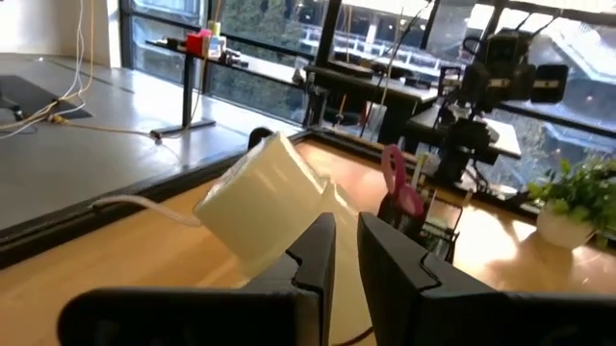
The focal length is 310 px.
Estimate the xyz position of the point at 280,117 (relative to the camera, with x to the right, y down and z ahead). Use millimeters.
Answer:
(-374, -729, 3885)

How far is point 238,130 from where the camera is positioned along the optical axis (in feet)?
11.148

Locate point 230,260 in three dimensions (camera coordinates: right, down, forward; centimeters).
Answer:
(-9.1, 9.7, 35.5)

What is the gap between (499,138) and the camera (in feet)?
3.393

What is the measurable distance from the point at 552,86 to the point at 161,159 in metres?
2.471

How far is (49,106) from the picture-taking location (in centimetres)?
271.8

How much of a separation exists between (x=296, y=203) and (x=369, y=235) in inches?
5.21

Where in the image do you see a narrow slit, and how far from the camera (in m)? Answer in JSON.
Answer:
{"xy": [347, 226], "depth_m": 0.230}

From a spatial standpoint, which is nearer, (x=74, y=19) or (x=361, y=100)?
(x=361, y=100)

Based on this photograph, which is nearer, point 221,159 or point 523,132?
point 221,159

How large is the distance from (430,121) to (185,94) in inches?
99.06

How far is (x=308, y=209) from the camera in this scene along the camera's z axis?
0.221 m

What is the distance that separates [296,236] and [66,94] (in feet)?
12.609

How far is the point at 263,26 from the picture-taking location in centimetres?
379.0

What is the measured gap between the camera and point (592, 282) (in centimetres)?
48.1

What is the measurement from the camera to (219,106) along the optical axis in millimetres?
3986

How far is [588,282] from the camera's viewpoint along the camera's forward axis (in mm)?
479

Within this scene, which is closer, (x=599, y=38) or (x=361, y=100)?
(x=361, y=100)
